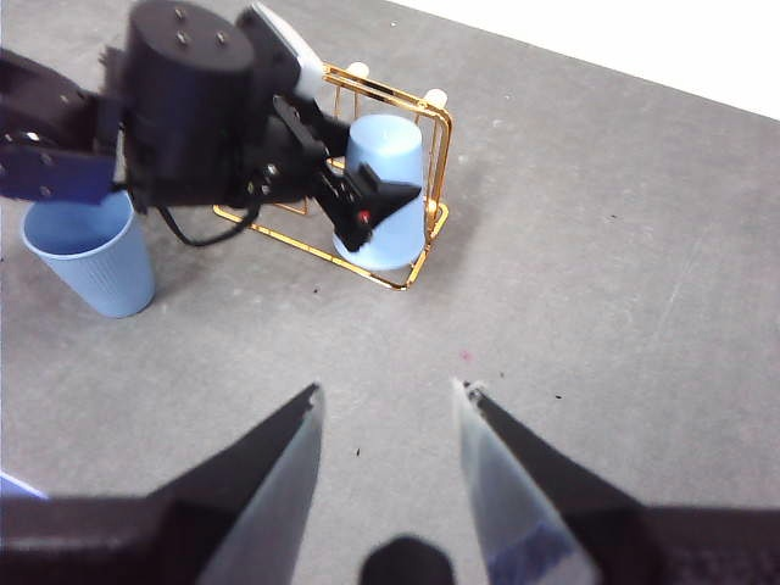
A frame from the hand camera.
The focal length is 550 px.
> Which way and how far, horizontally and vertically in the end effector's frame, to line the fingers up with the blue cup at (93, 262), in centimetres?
23.3 centimeters left, 6.0 centimeters down
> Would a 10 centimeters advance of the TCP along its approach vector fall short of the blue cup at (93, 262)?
yes
